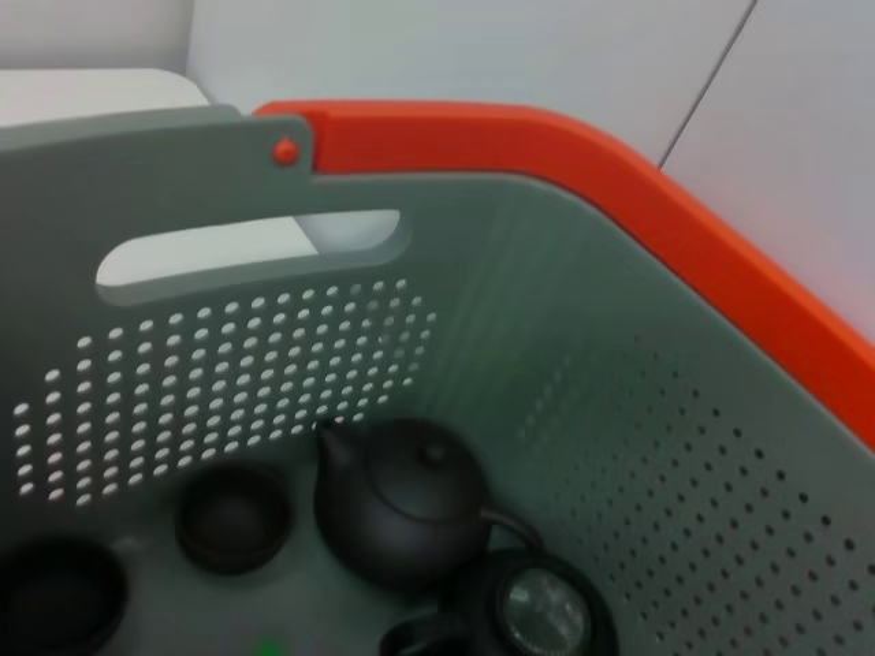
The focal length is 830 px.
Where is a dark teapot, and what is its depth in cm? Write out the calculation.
Location: (405, 513)
Edge pixels: (425, 420), (429, 586)
Span in pixels = √((429 - 425)² + (586 - 420)²) = 166 px
Actual span ≈ 7.1 cm
Depth = focal length × actual span / span in pixels = 830 × 7.1 / 166 = 35.5 cm
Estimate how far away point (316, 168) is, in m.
0.274
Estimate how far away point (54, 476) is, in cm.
30.5
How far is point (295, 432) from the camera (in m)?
0.373
